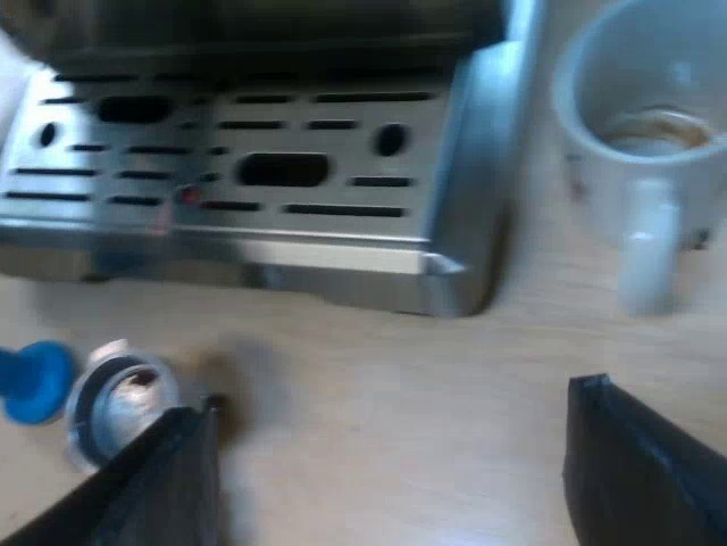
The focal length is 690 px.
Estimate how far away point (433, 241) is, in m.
0.323
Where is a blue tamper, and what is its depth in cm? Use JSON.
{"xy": [34, 381], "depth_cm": 41.8}
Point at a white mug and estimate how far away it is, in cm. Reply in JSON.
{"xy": [636, 125], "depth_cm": 35.8}
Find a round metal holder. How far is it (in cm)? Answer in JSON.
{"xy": [119, 398], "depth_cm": 35.5}
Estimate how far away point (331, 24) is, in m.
0.365
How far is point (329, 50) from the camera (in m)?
0.379
